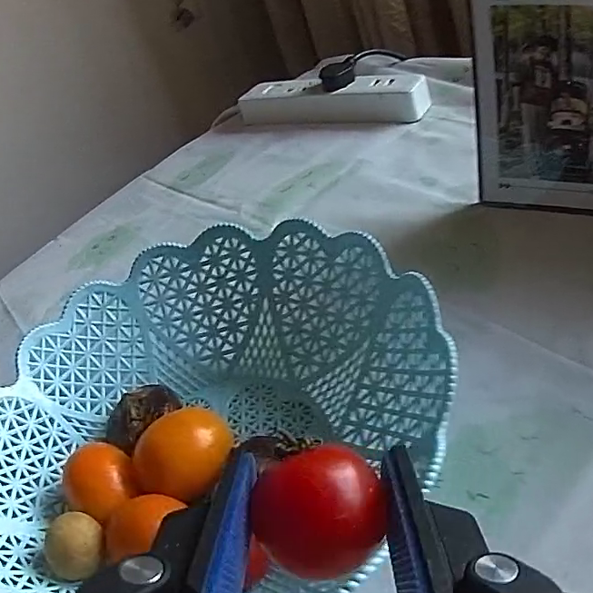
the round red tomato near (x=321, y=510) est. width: 2.8 cm
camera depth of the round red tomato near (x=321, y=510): 10.4 cm
